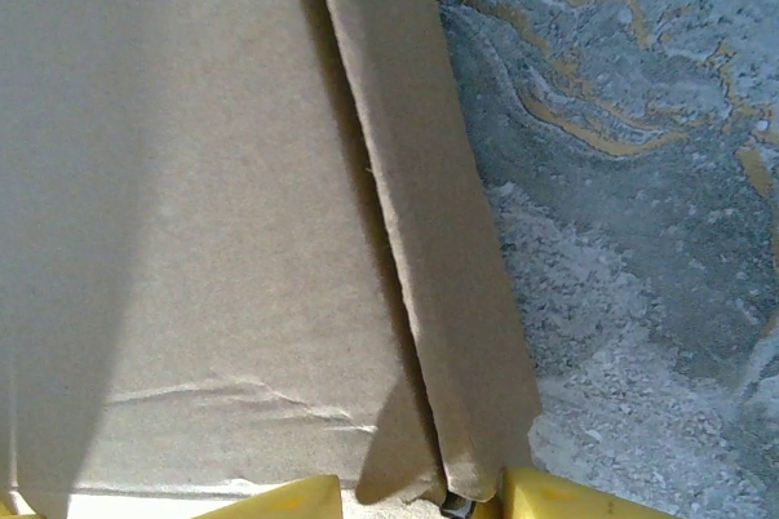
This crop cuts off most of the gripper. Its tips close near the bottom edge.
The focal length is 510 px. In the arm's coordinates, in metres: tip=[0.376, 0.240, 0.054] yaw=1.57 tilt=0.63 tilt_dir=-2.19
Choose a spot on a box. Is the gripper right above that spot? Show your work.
Box: pixel (256, 291)
Spot straight below the gripper: (432, 486)
Offset right in the picture ~ -0.044 m
Offset up in the picture ~ 0.037 m
Picture right, in the arm's axes = (cos(yaw), sin(yaw)) = (cos(1.57), sin(1.57)) = (0.001, 1.000)
Picture up, in the arm's axes = (-sin(yaw), cos(yaw)) = (-1.000, 0.001)
Move = offset right * picture right + offset up * picture up = -0.044 * (0.001, 1.000) + 0.037 * (-1.000, 0.001) = (-0.037, -0.044) m
New position = tip + move = (0.376, 0.240) + (-0.037, -0.044) = (0.339, 0.196) m
Length of the move = sqrt((-0.037)**2 + (-0.044)**2) = 0.057 m
Lined up (within 0.02 m)? 0.057 >= 0.02, so no
